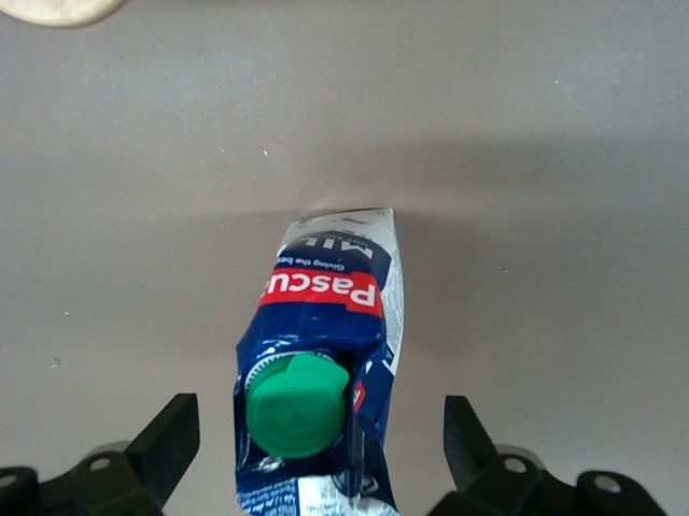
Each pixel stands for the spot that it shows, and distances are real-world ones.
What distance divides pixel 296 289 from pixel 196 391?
0.26m

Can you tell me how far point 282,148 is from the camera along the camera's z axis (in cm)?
28.8

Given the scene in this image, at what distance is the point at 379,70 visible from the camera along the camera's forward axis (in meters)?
0.27

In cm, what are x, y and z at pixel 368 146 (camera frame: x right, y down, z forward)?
(1.4, -8.0, 28.7)

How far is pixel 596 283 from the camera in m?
0.32

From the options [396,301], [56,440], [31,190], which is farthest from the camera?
[56,440]

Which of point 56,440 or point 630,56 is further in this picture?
point 56,440

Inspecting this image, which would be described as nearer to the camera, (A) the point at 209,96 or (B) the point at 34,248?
(A) the point at 209,96

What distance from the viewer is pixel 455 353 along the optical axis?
0.34m

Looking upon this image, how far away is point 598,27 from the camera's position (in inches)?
10.27

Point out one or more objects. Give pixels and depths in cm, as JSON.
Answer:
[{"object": "carton", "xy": [328, 302], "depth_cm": 13.8}]

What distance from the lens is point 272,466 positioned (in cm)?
13.4

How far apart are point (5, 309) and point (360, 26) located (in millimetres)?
345

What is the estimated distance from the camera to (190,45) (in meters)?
0.27

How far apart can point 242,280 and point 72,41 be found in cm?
19.2

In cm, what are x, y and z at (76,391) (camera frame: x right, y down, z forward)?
(-23.4, 11.2, 35.8)

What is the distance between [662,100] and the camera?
274mm

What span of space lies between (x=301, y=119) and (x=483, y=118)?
0.12 m
